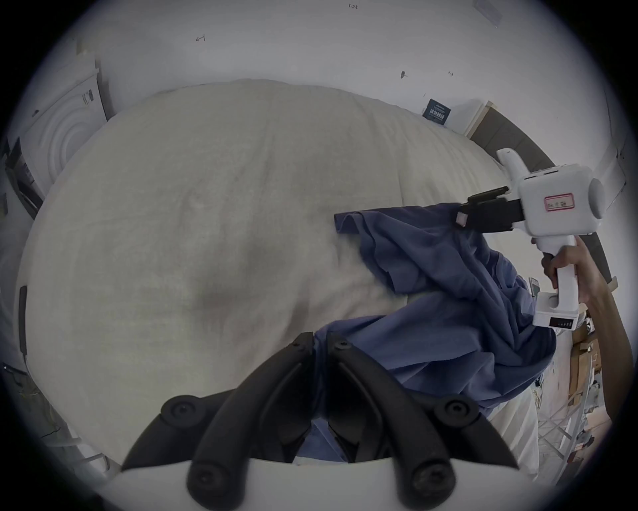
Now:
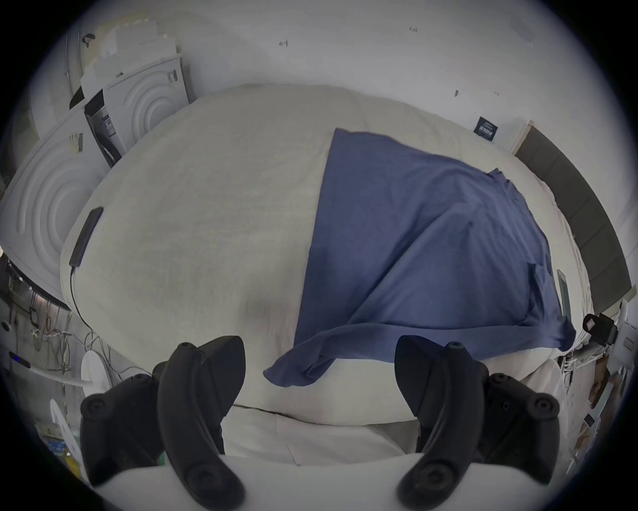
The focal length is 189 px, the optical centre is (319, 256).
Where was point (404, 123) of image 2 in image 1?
[329, 115]
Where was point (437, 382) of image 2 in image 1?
on the gripper
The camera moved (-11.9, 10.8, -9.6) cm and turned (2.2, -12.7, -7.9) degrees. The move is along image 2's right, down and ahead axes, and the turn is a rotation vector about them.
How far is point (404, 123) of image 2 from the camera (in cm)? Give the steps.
Match in image 1: (329, 115)
Lens distortion: too large to triangulate
Depth: about 47.4 cm
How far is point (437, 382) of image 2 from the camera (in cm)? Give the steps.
Match in image 1: it moves with the camera, so can't triangulate
Depth: about 5.3 cm
